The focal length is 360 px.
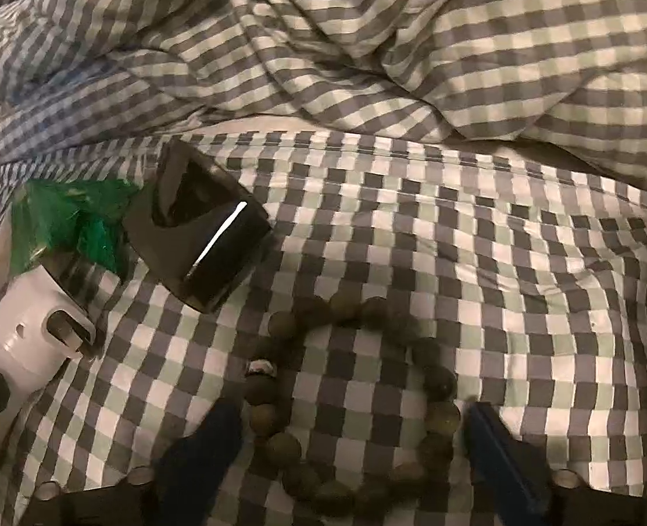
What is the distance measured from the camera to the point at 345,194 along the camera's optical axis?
0.568 feet

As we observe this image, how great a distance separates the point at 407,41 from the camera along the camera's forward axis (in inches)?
6.32

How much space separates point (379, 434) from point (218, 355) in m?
0.066

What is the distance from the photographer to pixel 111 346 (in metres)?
0.133

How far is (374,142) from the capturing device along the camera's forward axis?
196 millimetres

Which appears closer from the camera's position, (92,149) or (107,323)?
(107,323)

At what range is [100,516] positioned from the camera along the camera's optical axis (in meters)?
0.052

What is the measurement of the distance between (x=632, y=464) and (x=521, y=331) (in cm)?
7.2

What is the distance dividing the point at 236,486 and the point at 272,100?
0.741 ft

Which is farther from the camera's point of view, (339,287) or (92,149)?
(92,149)

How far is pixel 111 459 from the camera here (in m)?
0.103

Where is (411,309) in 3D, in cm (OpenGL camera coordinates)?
(3.3, -1.7, -13.0)

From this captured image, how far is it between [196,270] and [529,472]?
0.120 meters

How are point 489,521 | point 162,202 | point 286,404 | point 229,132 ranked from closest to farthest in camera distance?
point 489,521 → point 286,404 → point 162,202 → point 229,132

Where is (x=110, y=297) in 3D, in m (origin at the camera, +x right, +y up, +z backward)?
(-0.102, -0.013, -0.149)

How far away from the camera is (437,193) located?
0.168 metres

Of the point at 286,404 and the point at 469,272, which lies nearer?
the point at 286,404

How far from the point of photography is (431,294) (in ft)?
0.440

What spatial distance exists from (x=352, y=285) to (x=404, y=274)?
2.1cm

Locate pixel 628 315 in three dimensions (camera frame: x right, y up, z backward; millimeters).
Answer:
(130, -18, -112)

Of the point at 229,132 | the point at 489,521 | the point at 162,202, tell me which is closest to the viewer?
the point at 489,521

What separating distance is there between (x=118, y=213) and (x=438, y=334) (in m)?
0.156

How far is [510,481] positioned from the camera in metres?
0.065
